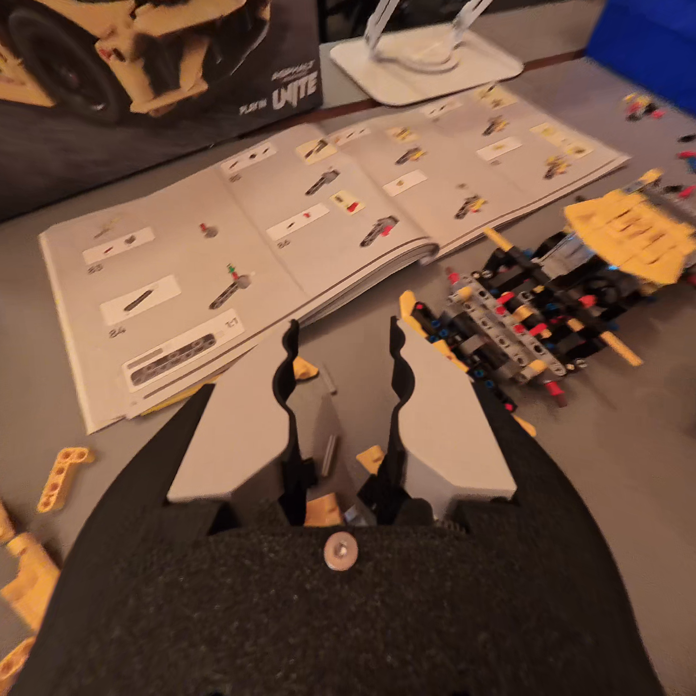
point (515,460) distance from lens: 69 mm
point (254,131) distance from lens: 315 mm
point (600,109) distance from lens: 355 mm
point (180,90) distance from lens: 252 mm
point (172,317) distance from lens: 207 mm
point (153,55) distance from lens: 228 mm
